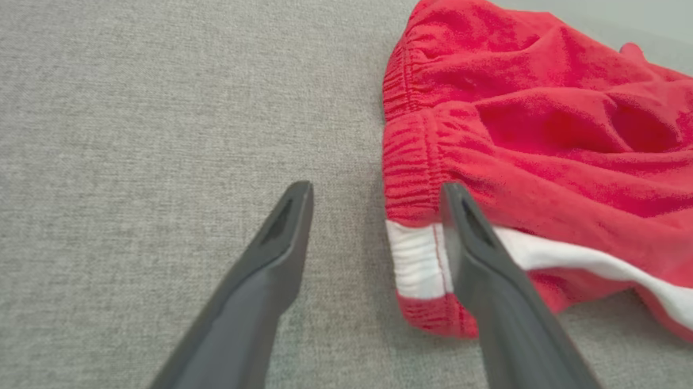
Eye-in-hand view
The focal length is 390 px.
**Question:** Say the depth of point (635, 339). Measure in inches.
**Answer:** 6.2 inches

**Question:** How far into the scene is point (524, 109), counting from the camera (inches)?
**Answer:** 6.3 inches

**Question:** Judging by depth only, is point (102, 297) nearer to the viewer than point (216, 53)? Answer yes or no.
**Answer:** yes

**Question:** Find the distance between point (180, 129) and the camera. Measure in inches.
**Answer:** 6.4 inches

